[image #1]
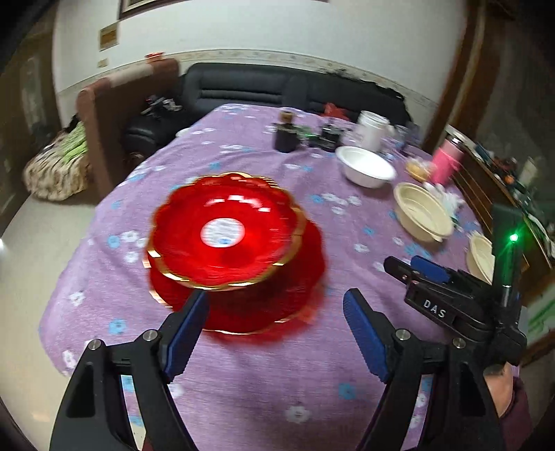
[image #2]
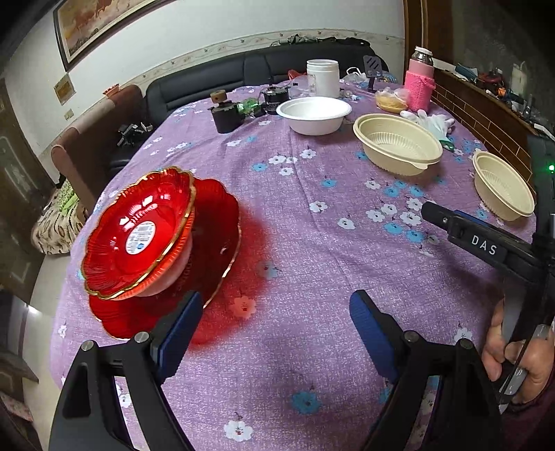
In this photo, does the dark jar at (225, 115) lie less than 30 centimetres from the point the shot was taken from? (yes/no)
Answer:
no
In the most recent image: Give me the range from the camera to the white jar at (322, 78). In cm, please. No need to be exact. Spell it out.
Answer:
forty-two centimetres
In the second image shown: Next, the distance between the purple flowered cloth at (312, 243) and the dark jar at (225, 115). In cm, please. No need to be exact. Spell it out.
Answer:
thirty-three centimetres
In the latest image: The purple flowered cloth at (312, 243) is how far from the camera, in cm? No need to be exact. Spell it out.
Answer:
twenty-two centimetres
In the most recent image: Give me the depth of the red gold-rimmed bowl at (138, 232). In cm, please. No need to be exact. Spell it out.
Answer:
twenty centimetres
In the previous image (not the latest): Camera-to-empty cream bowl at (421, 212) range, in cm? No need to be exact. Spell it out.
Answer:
forty centimetres
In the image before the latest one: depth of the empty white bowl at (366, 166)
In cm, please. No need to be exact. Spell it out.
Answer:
forty-four centimetres
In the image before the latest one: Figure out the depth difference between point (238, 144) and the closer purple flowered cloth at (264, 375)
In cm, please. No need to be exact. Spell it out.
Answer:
twenty-nine centimetres
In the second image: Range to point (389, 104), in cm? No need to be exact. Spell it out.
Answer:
thirty-nine centimetres
